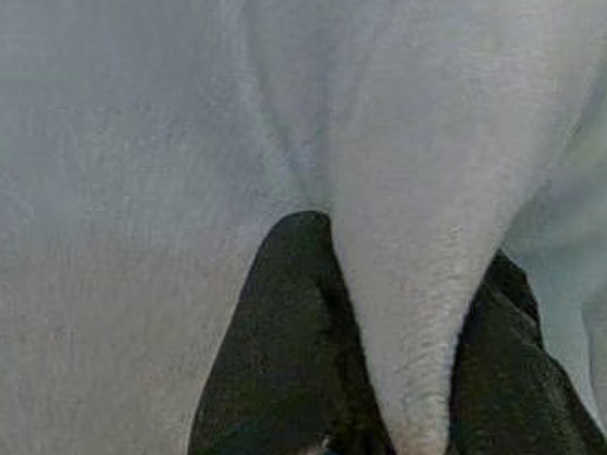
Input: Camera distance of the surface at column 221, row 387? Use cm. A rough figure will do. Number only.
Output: 7
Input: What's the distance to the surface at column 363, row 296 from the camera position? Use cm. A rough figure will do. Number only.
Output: 7
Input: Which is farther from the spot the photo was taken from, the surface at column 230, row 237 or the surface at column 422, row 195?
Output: surface at column 230, row 237
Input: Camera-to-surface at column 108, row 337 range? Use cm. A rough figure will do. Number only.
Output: 10
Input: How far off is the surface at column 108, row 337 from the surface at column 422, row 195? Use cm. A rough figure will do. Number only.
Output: 5
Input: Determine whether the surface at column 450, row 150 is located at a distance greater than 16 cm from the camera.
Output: No
